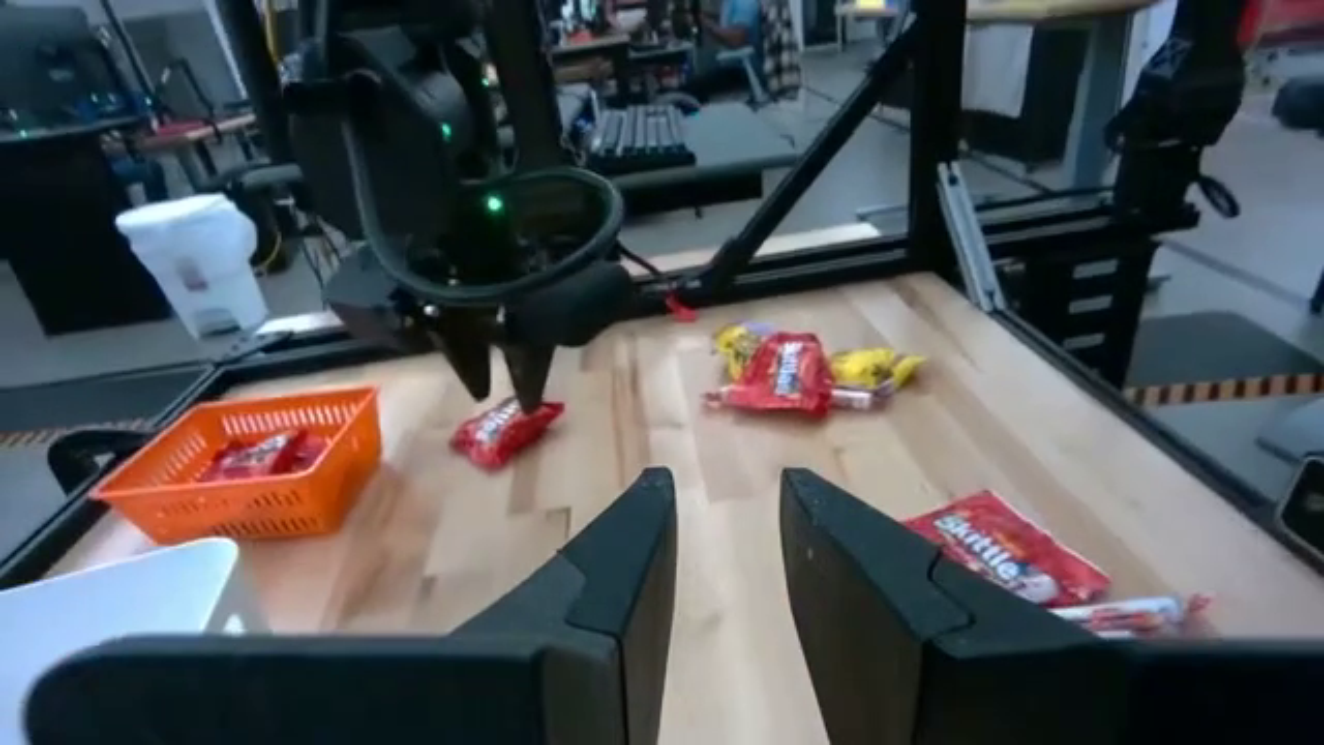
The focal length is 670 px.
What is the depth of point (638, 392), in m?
0.55
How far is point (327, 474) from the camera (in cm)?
43.1
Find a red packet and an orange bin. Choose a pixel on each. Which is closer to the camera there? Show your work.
Red packet: at (985, 537), depth: about 35.1 cm
Orange bin: at (286, 505), depth: about 42.5 cm
Comparison: 35.1 < 42.5
Closer: red packet
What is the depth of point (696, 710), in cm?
29.7
